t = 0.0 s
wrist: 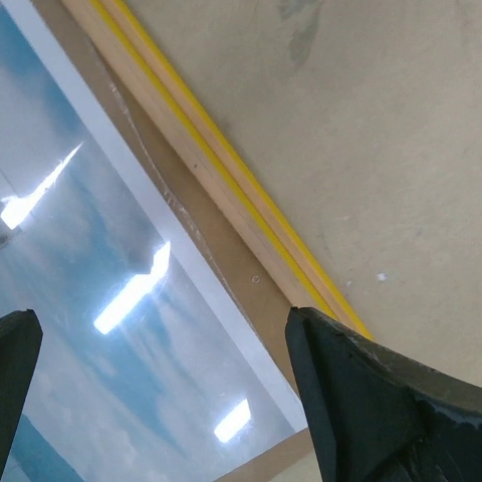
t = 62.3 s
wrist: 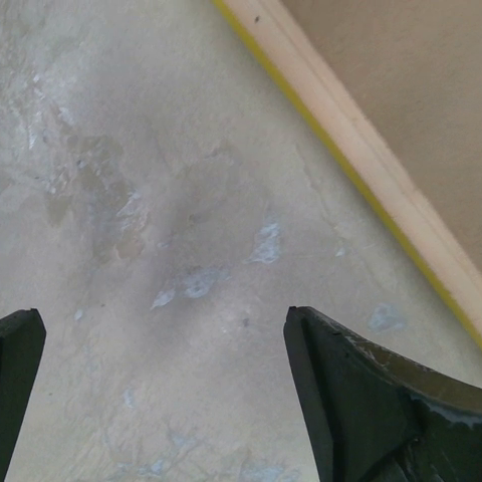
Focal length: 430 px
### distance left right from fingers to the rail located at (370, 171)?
3.3 inches right

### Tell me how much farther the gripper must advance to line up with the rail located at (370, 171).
approx. 2.5 inches

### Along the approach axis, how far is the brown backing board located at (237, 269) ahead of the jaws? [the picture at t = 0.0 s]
approx. 3.6 inches

